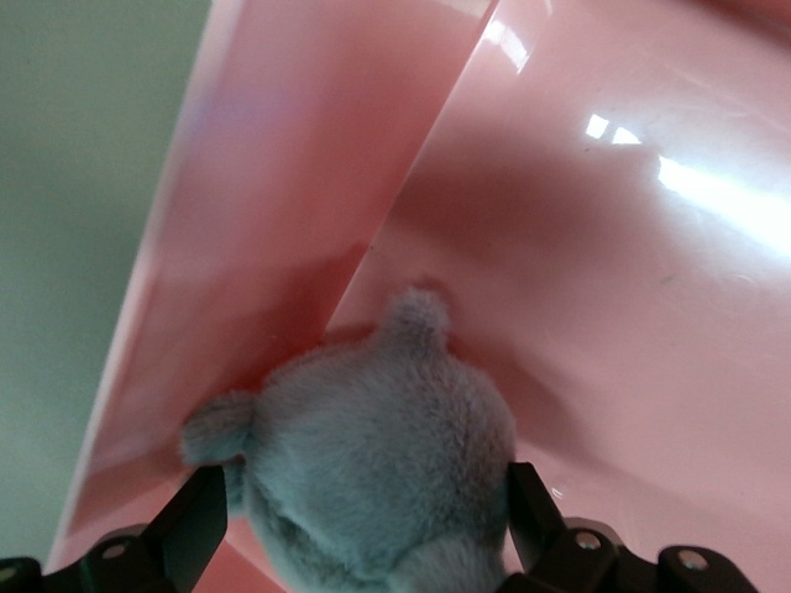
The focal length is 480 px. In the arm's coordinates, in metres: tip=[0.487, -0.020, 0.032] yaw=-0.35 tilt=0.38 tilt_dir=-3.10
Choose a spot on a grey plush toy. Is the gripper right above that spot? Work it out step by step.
Grey plush toy: at (365, 475)
Going straight down, the gripper lands at: (367, 472)
Error right in the picture ≈ 0.013 m
Error up in the picture ≈ 0.021 m
Picture right, in the arm's axes = (cos(yaw), sin(yaw)) = (cos(-0.35), sin(-0.35)) = (0.939, -0.343)
Picture up, in the arm's axes = (-sin(yaw), cos(yaw)) = (0.343, 0.939)
Move = error right × picture right + error up × picture up = 0.013 × (0.939, -0.343) + 0.021 × (0.343, 0.939) = (0.019, 0.015) m
Target = tip + move = (0.487, -0.020) + (0.019, 0.015) = (0.506, -0.005) m
Distance to move = √(0.019² + 0.015²) = 0.024 m
Lined up (within 0.02 m)? 0.024 ≥ 0.02, so no
